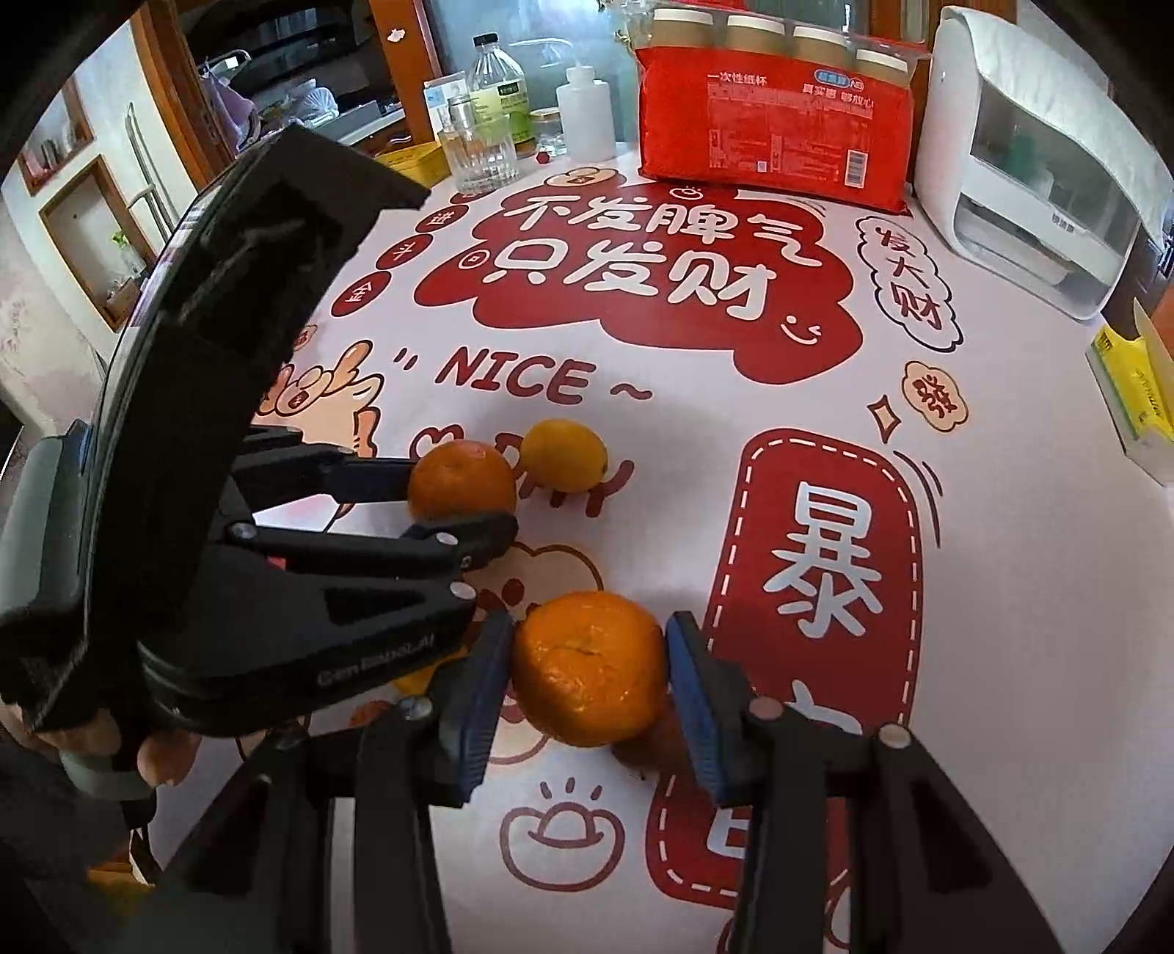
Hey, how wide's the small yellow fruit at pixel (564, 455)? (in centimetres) 4 centimetres
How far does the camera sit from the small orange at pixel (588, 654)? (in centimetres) 10 centimetres
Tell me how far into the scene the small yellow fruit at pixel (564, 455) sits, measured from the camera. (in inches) 7 inches
